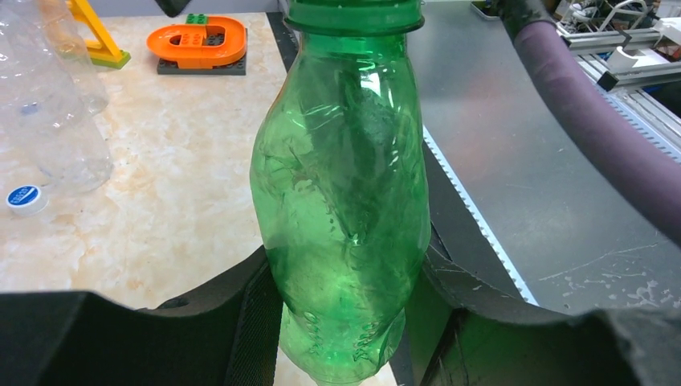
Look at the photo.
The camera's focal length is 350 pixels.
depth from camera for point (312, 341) 118 millimetres
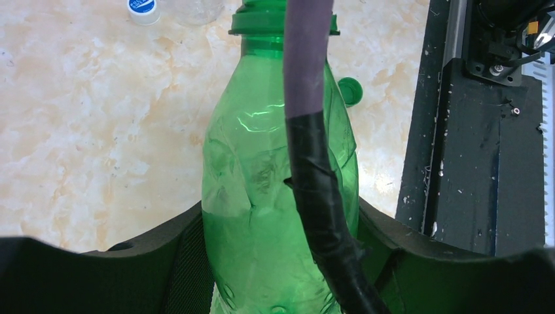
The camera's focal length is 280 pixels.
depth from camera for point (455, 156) 303 millimetres
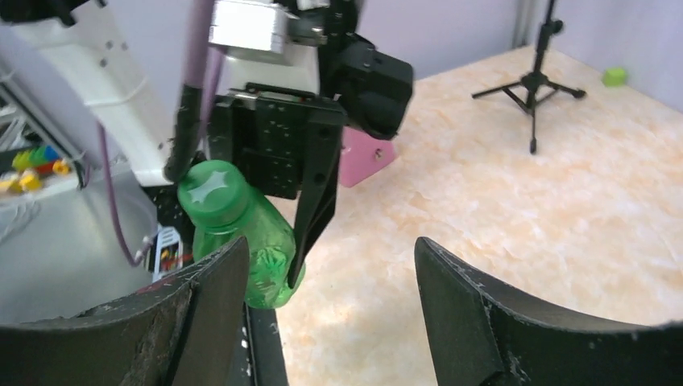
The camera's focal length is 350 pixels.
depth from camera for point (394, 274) 452 millimetres
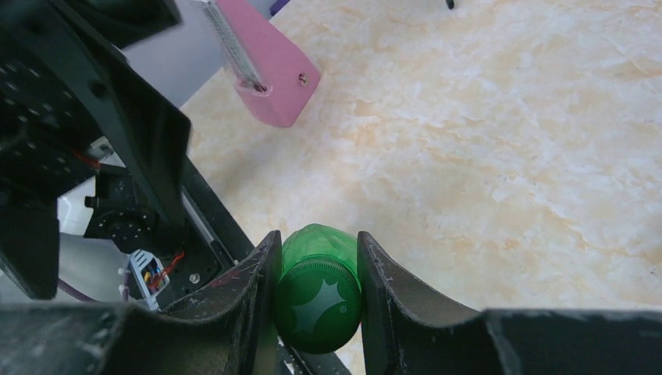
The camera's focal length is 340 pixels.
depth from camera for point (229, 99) 603 millimetres
